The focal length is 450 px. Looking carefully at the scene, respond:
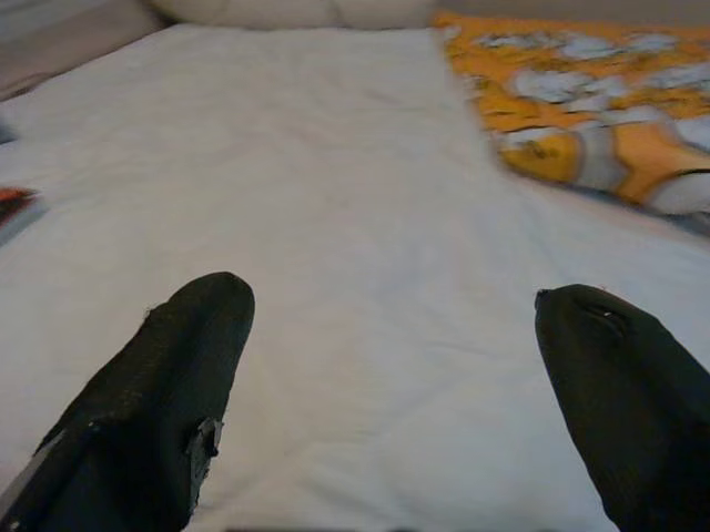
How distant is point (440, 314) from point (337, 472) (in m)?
0.147

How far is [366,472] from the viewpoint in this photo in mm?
286

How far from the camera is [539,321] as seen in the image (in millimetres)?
101

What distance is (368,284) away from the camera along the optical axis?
39.5cm

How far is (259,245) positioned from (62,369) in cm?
18.7

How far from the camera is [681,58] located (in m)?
0.912

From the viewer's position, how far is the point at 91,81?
811 mm

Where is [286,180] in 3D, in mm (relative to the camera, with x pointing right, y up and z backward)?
(-86, 102, -531)

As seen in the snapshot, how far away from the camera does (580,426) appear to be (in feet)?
0.266

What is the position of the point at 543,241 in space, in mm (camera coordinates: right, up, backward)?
(178, 25, -440)

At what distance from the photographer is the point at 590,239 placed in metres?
0.442

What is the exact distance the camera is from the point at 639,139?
0.468 m

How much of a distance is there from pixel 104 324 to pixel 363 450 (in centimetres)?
22.7

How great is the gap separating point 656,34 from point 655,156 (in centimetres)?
86.6

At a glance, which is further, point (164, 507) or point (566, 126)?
point (566, 126)

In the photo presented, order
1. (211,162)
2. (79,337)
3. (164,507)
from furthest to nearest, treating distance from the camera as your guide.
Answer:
(211,162) > (79,337) > (164,507)

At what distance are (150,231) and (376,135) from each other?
326 mm

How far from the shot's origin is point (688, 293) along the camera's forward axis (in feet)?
1.265

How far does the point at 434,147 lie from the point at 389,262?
247 mm

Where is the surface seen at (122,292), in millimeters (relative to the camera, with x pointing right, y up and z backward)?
(-203, -22, -384)

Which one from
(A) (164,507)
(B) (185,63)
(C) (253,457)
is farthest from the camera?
(B) (185,63)

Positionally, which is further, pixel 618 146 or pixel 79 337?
pixel 618 146
